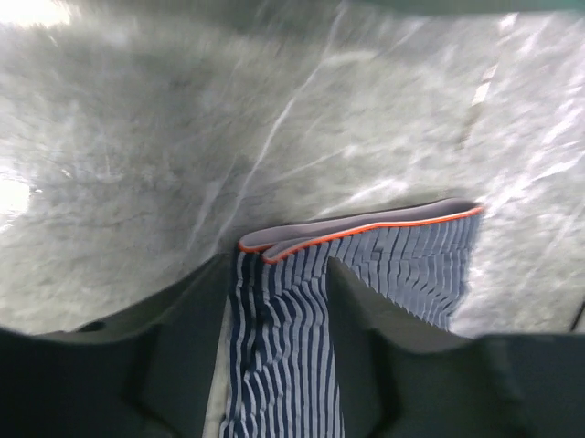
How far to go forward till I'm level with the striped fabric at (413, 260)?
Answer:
4.5 centimetres more.
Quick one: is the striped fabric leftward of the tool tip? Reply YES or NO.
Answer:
NO
